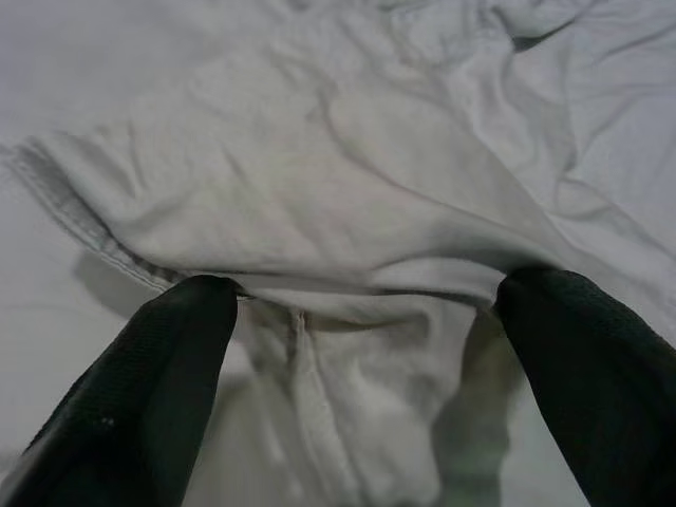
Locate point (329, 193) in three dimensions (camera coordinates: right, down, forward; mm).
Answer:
(-3, -15, 108)

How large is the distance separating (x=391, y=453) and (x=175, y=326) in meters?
0.054

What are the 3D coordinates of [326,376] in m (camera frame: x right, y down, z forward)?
(-0.003, 0.028, 0.097)

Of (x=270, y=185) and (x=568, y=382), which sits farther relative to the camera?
(x=270, y=185)

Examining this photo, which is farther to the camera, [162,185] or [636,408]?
[162,185]

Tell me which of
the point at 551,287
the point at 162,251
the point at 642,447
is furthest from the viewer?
the point at 162,251

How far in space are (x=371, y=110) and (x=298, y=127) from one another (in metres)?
0.021

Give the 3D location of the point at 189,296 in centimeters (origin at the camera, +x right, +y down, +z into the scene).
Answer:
(-2.9, 0.8, 8.2)

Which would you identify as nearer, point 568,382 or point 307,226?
point 568,382

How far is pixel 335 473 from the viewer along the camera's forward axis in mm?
93

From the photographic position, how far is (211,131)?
12.2 cm

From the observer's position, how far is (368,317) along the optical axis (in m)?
0.093

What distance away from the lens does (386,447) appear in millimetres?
93

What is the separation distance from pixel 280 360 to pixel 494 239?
0.058 meters

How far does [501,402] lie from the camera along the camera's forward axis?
99 millimetres

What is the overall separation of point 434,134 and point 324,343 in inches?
2.46

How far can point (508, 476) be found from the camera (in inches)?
3.87

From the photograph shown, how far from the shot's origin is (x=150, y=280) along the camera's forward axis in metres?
0.105

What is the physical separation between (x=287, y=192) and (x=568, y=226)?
82 millimetres

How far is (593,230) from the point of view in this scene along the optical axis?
0.419 ft

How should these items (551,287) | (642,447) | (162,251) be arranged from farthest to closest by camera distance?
(162,251) > (551,287) > (642,447)

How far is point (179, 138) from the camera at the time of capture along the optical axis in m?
0.120

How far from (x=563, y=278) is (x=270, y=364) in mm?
70
